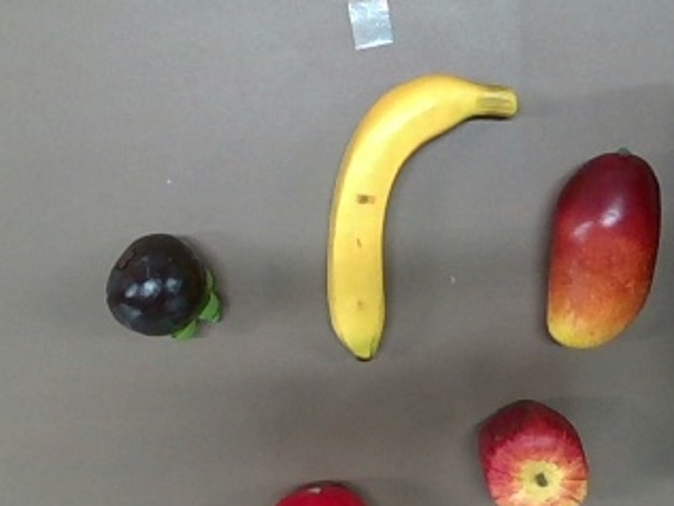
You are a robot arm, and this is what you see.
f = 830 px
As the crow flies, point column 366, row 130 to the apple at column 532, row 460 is 22.2cm.
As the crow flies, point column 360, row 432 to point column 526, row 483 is 11.8cm.
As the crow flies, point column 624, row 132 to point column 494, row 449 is 21.4cm.
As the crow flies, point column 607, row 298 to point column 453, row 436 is 14.6cm.
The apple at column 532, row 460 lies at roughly 49.5cm from the camera.
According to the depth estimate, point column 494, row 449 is 50.6cm from the camera.
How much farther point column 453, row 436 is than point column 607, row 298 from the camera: 7.3cm.
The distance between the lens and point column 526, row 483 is 49.6cm.
